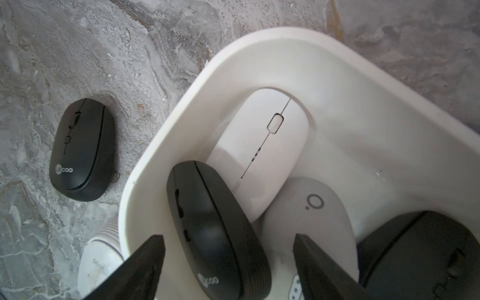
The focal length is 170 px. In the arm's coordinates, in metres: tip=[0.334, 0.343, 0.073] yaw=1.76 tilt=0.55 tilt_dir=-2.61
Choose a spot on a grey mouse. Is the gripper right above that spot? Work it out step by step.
Grey mouse: at (311, 208)
Spot straight below the gripper: (231, 243)
Error right in the picture ≈ 0.049 m
Error up in the picture ≈ 0.013 m
Picture right, in the arm's axes = (cos(yaw), sin(yaw)) = (cos(1.76), sin(1.76)) = (-0.188, 0.982)
Picture up, in the arm's axes = (-sin(yaw), cos(yaw)) = (-0.982, -0.188)
Move = error right × picture right + error up × picture up = 0.049 × (-0.188, 0.982) + 0.013 × (-0.982, -0.188) = (-0.022, 0.046) m
Target = tip + move = (0.334, 0.343) + (-0.022, 0.046) = (0.312, 0.389) m
Distance to move = √((-0.022)² + 0.046²) = 0.051 m
Lined up (within 0.02 m)? 0.051 ≥ 0.02, so no
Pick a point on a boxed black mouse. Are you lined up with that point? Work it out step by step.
Boxed black mouse: at (215, 228)
Spot straight below the gripper: (231, 243)
Error right in the picture ≈ -0.009 m
Error up in the picture ≈ 0.009 m
Picture right, in the arm's axes = (cos(yaw), sin(yaw)) = (cos(1.76), sin(1.76)) = (-0.188, 0.982)
Picture up, in the arm's axes = (-sin(yaw), cos(yaw)) = (-0.982, -0.188)
Move = error right × picture right + error up × picture up = -0.009 × (-0.188, 0.982) + 0.009 × (-0.982, -0.188) = (-0.007, -0.011) m
Target = tip + move = (0.334, 0.343) + (-0.007, -0.011) = (0.327, 0.332) m
Distance to move = √((-0.007)² + (-0.011)²) = 0.013 m
Lined up (within 0.02 m)? 0.013 < 0.02, so yes
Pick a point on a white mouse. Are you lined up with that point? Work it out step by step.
White mouse: at (265, 145)
Spot straight below the gripper: (231, 243)
Error right in the picture ≈ 0.018 m
Error up in the picture ≈ 0.053 m
Picture right, in the arm's axes = (cos(yaw), sin(yaw)) = (cos(1.76), sin(1.76)) = (-0.188, 0.982)
Picture up, in the arm's axes = (-sin(yaw), cos(yaw)) = (-0.982, -0.188)
Move = error right × picture right + error up × picture up = 0.018 × (-0.188, 0.982) + 0.053 × (-0.982, -0.188) = (-0.055, 0.008) m
Target = tip + move = (0.334, 0.343) + (-0.055, 0.008) = (0.279, 0.351) m
Distance to move = √((-0.055)² + 0.008²) = 0.056 m
Lined up (within 0.02 m)? 0.056 ≥ 0.02, so no
